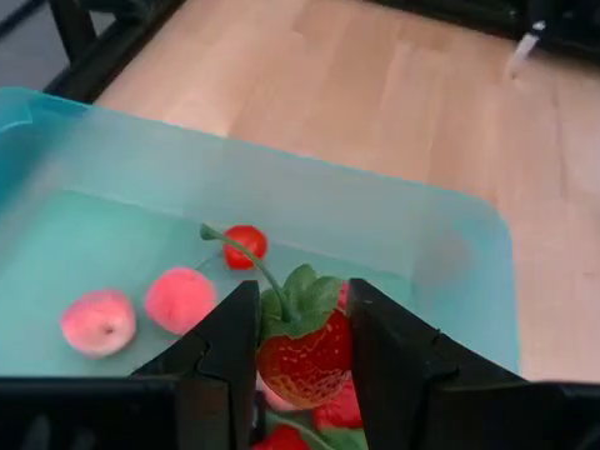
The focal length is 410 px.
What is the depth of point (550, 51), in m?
0.373
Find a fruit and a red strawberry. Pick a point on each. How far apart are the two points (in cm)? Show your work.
Fruit: at (96, 323), depth ~ 18.7 cm
Red strawberry: at (335, 414), depth ~ 16.9 cm
Offset across the image ~ 11.3 cm
Depth offset = 18.7 - 16.9 = 1.8 cm
Distance = sqrt(offset across the image**2 + depth offset**2) = sqrt(11.3**2 + 1.8**2) = 11.4 cm
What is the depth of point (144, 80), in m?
0.317
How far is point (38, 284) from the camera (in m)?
0.218
